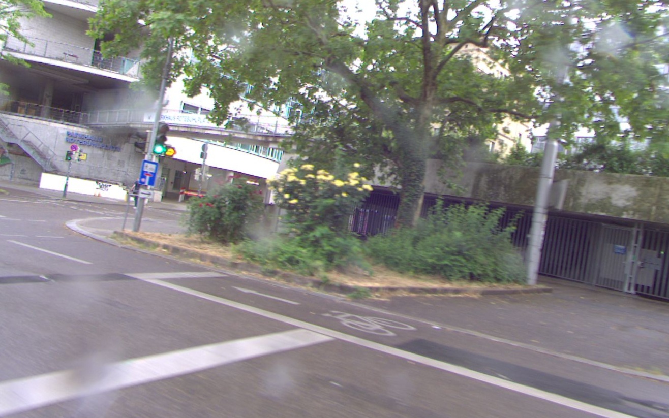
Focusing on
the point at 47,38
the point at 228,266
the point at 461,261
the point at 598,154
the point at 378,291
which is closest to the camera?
the point at 378,291

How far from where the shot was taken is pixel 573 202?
17.9 m

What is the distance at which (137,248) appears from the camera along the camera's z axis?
12.4 metres

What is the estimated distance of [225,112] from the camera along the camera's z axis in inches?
726

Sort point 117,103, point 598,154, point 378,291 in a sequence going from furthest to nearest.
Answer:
point 117,103
point 598,154
point 378,291

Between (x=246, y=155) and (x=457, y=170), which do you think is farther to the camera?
(x=246, y=155)

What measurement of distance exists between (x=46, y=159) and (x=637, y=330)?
4068 centimetres

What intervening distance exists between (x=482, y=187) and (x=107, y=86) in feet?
112

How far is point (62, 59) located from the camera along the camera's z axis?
1605 inches

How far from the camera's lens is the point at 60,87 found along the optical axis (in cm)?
4651

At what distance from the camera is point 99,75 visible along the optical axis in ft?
126

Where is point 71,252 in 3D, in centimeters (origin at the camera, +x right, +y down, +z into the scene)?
(-538, 86, 1098)

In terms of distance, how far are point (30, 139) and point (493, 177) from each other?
113 ft

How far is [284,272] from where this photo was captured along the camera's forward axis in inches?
397

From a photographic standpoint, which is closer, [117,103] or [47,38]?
[47,38]

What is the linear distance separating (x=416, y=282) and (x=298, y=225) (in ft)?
9.62

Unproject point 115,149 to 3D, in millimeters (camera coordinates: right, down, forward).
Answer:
(-16431, -4380, 39977)

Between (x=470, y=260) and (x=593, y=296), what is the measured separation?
5.33 metres

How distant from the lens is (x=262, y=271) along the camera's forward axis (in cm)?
1023

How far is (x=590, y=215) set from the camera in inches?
691

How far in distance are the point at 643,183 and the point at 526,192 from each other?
4.17 m

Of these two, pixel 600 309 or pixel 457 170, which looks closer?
pixel 600 309

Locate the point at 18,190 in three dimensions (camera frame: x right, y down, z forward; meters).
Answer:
(-18.83, -1.07, 32.23)
